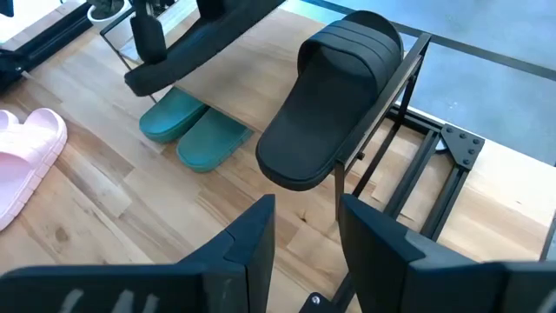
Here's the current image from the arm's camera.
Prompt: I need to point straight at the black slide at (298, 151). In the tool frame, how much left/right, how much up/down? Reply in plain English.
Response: Move 0.4 cm to the right and 3.6 cm down.

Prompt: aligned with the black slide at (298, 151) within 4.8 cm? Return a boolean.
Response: True

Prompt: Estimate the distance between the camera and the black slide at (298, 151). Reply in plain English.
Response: Its depth is about 27.7 cm.

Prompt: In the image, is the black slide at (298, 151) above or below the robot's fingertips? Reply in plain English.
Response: In the image, the black slide at (298, 151) is above the robot's fingertips.

